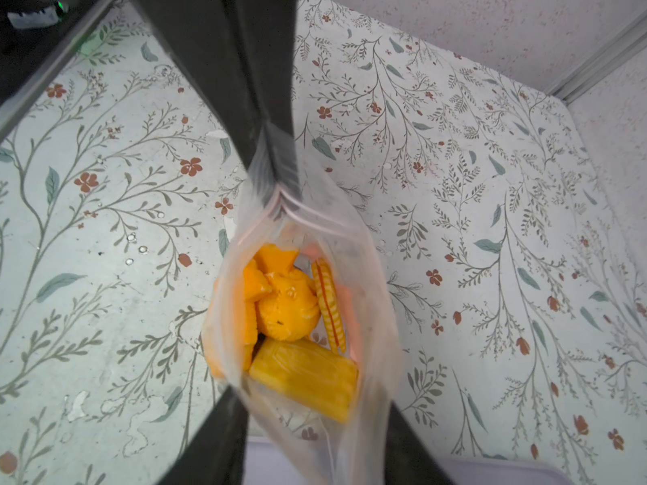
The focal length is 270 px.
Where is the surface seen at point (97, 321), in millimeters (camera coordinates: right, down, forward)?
(-151, 49, 170)

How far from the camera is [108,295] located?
0.18 m

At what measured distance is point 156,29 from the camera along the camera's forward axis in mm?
58

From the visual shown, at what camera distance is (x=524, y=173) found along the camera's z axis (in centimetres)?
40.1

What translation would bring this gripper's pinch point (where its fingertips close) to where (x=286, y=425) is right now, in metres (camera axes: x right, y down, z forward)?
(-0.019, 0.066, 0.088)

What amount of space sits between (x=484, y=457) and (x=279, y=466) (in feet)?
0.54

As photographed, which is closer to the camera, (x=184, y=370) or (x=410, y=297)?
(x=184, y=370)

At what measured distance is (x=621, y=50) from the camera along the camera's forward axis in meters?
0.49

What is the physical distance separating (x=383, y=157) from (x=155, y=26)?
0.29 meters

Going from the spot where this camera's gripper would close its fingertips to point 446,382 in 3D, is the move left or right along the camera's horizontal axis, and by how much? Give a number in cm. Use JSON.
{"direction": "right", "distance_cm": 10.9}

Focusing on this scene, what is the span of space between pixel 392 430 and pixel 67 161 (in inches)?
10.89

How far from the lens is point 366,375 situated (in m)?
0.12

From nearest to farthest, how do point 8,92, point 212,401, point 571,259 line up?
point 212,401 → point 8,92 → point 571,259

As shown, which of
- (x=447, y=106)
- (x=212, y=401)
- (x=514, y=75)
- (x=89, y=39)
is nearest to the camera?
(x=212, y=401)

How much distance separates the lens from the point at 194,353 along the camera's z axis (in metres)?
0.18

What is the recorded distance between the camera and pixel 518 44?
1.714 ft

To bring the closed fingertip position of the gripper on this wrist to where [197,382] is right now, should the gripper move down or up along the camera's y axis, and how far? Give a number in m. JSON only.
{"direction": "down", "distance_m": 0.039}

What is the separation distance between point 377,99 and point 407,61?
11.8 cm

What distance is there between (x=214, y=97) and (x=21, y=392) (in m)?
0.20

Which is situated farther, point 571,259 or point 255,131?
point 571,259

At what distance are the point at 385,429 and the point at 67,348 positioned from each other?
19.9cm

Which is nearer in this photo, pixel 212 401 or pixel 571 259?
pixel 212 401

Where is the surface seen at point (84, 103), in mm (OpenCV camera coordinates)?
(-212, -114, 222)

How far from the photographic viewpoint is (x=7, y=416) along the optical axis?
0.14 metres

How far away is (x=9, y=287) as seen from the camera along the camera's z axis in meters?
0.16

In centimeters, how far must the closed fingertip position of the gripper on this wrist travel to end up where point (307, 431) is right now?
11.6

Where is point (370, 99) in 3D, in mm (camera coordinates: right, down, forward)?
(59, -173, 354)
